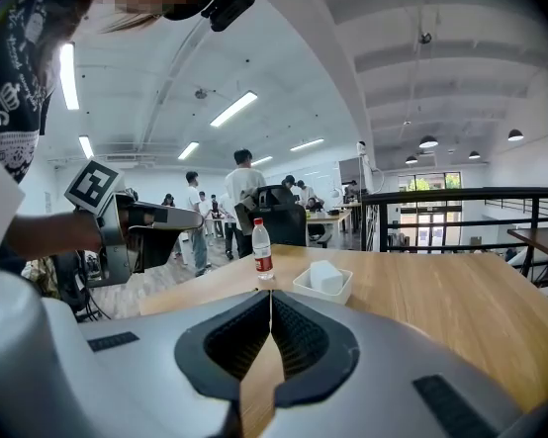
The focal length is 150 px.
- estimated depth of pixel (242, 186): 5 ft
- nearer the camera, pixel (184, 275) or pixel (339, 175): Pixel (184, 275)
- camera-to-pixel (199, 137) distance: 14 ft
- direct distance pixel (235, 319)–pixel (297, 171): 20 ft
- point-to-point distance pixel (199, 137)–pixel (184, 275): 14 ft
